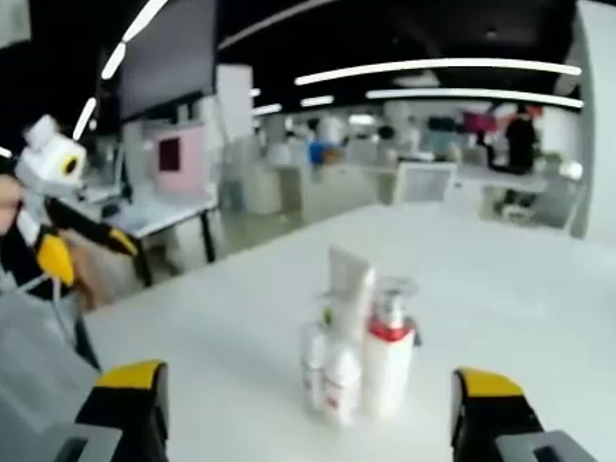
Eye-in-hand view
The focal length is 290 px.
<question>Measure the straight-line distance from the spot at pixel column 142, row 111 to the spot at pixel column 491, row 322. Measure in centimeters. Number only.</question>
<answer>107.8</answer>
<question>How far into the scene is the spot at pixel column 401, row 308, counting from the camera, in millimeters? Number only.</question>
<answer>245</answer>
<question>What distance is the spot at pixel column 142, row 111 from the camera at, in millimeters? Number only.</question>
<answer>783</answer>
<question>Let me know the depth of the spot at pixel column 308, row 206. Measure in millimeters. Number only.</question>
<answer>3129</answer>
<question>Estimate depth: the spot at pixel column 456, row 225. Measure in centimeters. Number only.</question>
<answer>93.4</answer>
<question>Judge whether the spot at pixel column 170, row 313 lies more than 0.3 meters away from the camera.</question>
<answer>yes</answer>
